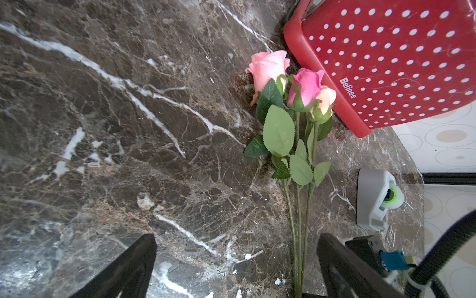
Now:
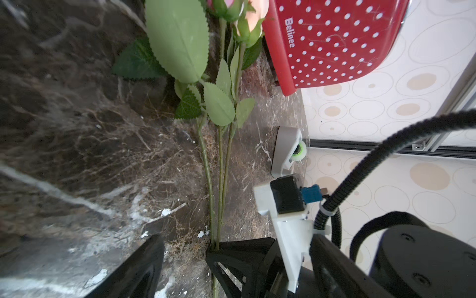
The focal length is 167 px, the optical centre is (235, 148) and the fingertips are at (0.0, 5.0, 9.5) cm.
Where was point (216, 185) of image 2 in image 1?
[289, 236]
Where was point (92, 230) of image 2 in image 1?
[206, 263]
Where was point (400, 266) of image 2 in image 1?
out of view
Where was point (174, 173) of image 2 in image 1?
[252, 225]
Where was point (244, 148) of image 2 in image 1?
[314, 199]
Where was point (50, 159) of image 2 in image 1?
[190, 219]
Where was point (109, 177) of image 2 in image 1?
[214, 229]
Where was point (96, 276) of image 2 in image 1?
[208, 295]
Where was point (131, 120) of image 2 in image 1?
[225, 191]
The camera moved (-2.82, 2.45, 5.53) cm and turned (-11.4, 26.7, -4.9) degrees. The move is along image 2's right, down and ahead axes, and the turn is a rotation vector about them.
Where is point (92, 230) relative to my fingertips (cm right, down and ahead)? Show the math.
Match in image 1: (206, 263)
Lens distortion: small
Without the rotation = (206, 263) rotated by (11.4, -26.7, 4.9) degrees = (111, 232)
Shift in x = 111 - 92 = 19 px
Pixels from centre = 111 - 235 = -124 px
Depth = (focal length * move right - pixels from centre * move ahead) / shift = (167 * (-2.82) - (-124) * 5.53) / 19 = (-470.94 - (-685.72)) / 19 = 214.78 / 19 = 11.3 cm
Right of the camera ≈ -9.8 cm
Down from the camera ≈ 5.2 cm
From the fingertips = (right, down, depth) - fingertips = (-9.8, 5.2, 11.3) - (0.0, 5.0, 9.5) = (-9.8, 0.2, 1.8) cm
Would closing now pinch that exact spot? no
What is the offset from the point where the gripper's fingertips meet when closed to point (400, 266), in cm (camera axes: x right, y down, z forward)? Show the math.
Match in image 1: out of view, so can't triangulate
Depth by eye ≈ 9.5 cm
Right of the camera ≈ 9.4 cm
Down from the camera ≈ 6.3 cm
From the fingertips = (right, down, depth) - fingertips = (9.4, 6.3, 9.5) - (0.0, 5.0, 9.5) = (9.4, 1.3, 0.0) cm
Would closing now pinch that exact spot? no
